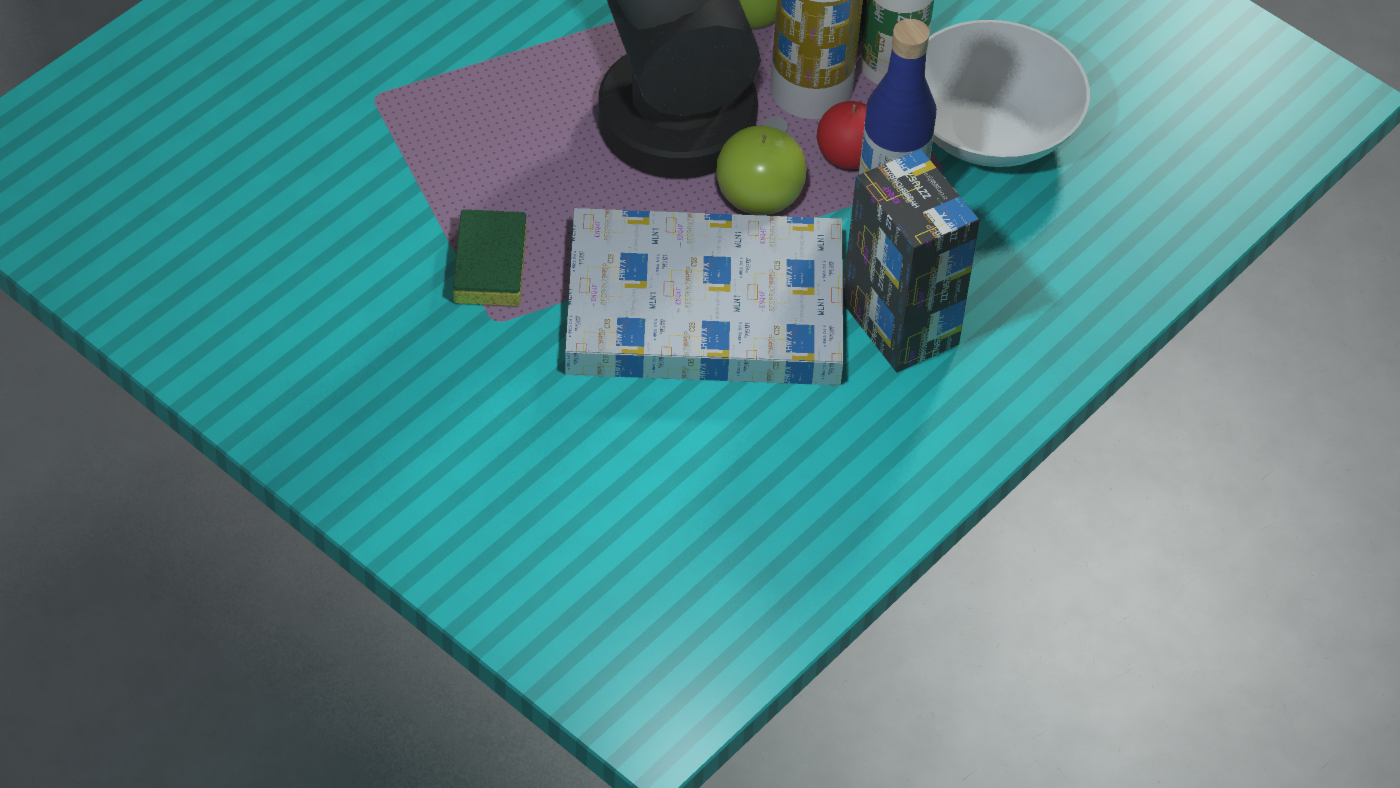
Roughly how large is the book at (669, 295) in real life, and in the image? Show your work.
Physical span ≈ 23.4 cm
Opposite edges: (569, 291), (842, 302)
Span in the image = √((842 - 569)² + (302 - 291)²) = 273 px
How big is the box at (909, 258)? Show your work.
Physical span ≈ 19.3 cm
Opposite edges: (897, 371), (922, 152)
Span in the image = √((922 - 897)² + (371 - 152)²) = 220 px
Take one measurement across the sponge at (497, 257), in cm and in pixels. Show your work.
Physical span ≈ 5.8 cm
Opposite edges: (456, 254), (523, 260)
Span in the image = √((523 - 456)² + (260 - 254)²) = 67 px
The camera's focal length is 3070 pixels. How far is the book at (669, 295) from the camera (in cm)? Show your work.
Distance from the camera = focal length × physical span / span in the image = 3070 × 23.4 / 273 = 263.1 cm
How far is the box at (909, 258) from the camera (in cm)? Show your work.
Distance from the camera = focal length × physical span / span in the image = 3070 × 19.3 / 220 = 269.3 cm
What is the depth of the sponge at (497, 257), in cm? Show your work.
Distance from the camera = focal length × physical span / span in the image = 3070 × 5.8 / 67 = 265.8 cm
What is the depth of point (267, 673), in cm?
344.3
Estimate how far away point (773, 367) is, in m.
2.598
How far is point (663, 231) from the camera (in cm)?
267.2
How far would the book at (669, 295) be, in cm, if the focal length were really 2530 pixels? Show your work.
Distance from the camera = focal length × physical span / span in the image = 2530 × 23.4 / 273 = 216.9 cm
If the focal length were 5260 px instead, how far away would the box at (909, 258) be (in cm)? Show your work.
Distance from the camera = focal length × physical span / span in the image = 5260 × 19.3 / 220 = 461.4 cm
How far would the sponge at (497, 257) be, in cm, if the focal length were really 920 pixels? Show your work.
Distance from the camera = focal length × physical span / span in the image = 920 × 5.8 / 67 = 79.6 cm
